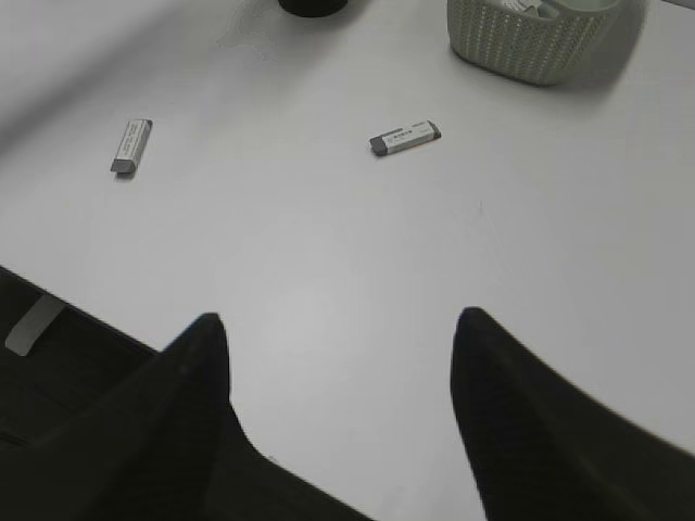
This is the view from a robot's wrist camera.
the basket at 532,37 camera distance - 450 mm.
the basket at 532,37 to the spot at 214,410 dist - 438 mm.
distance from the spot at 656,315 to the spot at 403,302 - 174 mm.
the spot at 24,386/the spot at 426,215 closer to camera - The spot at 426,215.
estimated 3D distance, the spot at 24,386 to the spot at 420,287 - 953 mm.
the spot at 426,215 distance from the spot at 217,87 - 232 mm.
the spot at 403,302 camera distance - 375 mm.
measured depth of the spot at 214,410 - 107 mm.
